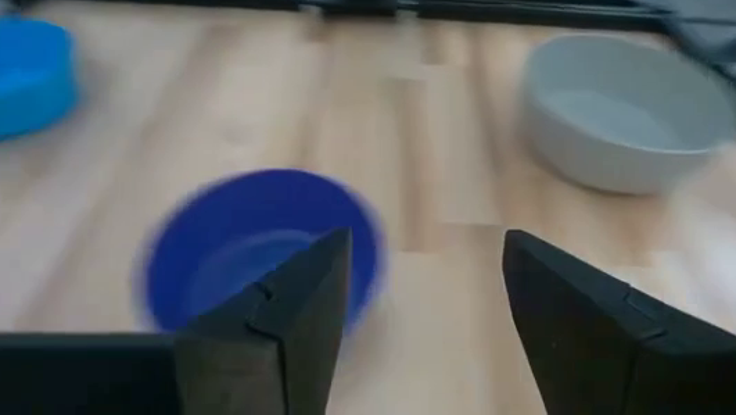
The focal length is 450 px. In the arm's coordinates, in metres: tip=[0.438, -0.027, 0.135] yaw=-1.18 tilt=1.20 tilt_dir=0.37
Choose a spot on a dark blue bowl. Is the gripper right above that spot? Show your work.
Dark blue bowl: pixel (254, 219)
Going straight down, the gripper lands: below the picture
Offset right in the picture ≈ -0.089 m
Offset up in the picture ≈ 0.115 m
Picture right, in the arm's axes = (cos(yaw), sin(yaw)) = (cos(-1.18), sin(-1.18)) = (0.381, -0.925)
Picture up, in the arm's axes = (-sin(yaw), cos(yaw)) = (0.925, 0.381)
Move = offset right * picture right + offset up * picture up = -0.089 * (0.381, -0.925) + 0.115 * (0.925, 0.381) = (0.072, 0.126) m
New position = tip + move = (0.438, -0.027) + (0.072, 0.126) = (0.510, 0.099) m
Length of the move = sqrt(0.072^2 + 0.126^2) = 0.145 m
Lined up (within 0.02 m)? 0.145 >= 0.02, so no
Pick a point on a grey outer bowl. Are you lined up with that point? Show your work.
Grey outer bowl: pixel (629, 115)
Going straight down, the gripper lands: below the picture
Offset right in the picture ≈ 0.207 m
Offset up in the picture ≈ 0.261 m
Picture right, in the arm's axes = (cos(yaw), sin(yaw)) = (cos(-1.18), sin(-1.18)) = (0.381, -0.925)
Picture up, in the arm's axes = (-sin(yaw), cos(yaw)) = (0.925, 0.381)
Move = offset right * picture right + offset up * picture up = 0.207 * (0.381, -0.925) + 0.261 * (0.925, 0.381) = (0.320, -0.092) m
New position = tip + move = (0.438, -0.027) + (0.320, -0.092) = (0.758, -0.119) m
Length of the move = sqrt(0.320^2 + (-0.092)^2) = 0.333 m
Lined up (within 0.02 m)? 0.333 >= 0.02, so no
